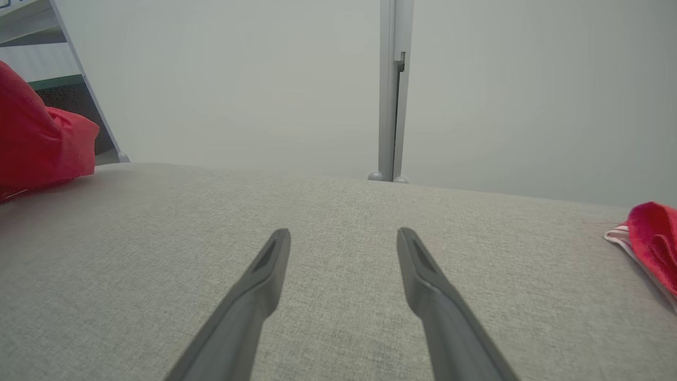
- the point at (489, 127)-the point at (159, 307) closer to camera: The point at (159, 307).
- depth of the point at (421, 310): 7.8 cm.
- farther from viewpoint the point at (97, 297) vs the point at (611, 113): The point at (611, 113).
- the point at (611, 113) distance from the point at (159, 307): 69.4 cm.
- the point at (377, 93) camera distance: 60.0 cm.
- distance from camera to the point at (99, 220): 27.7 cm.
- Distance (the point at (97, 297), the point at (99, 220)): 14.1 cm.
